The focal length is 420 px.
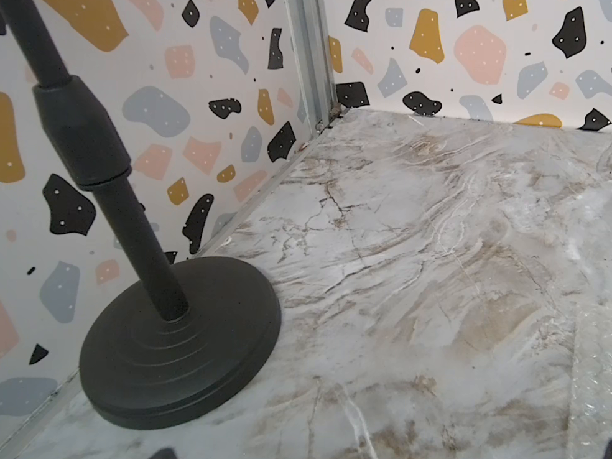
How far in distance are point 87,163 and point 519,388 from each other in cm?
23.0

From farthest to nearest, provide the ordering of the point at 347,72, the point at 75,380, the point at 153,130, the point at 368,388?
the point at 347,72
the point at 153,130
the point at 75,380
the point at 368,388

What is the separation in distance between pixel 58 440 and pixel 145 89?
0.237m

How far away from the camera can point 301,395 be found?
23.3 centimetres

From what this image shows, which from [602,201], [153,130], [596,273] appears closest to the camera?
[596,273]

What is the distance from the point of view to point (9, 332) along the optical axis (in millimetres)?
310

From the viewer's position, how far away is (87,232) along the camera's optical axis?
1.127ft

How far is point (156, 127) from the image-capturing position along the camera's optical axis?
0.380 m

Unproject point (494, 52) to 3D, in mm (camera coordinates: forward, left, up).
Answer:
(428, -209, 183)

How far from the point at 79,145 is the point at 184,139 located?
0.209m

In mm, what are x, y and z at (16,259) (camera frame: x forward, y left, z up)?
(308, 177, -18)

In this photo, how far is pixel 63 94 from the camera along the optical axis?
192mm

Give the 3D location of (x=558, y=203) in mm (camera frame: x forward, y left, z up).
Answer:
(308, -206, 20)

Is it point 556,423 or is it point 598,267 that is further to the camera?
point 598,267

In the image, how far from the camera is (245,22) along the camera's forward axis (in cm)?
44.3

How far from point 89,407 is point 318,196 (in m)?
0.213

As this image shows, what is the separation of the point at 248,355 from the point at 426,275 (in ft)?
0.409

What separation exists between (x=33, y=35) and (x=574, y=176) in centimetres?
36.9

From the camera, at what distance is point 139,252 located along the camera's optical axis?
9.42 inches

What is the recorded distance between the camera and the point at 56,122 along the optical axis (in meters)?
0.195

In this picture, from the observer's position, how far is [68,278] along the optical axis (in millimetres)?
336

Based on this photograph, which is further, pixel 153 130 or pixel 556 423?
pixel 153 130

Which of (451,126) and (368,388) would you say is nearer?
(368,388)
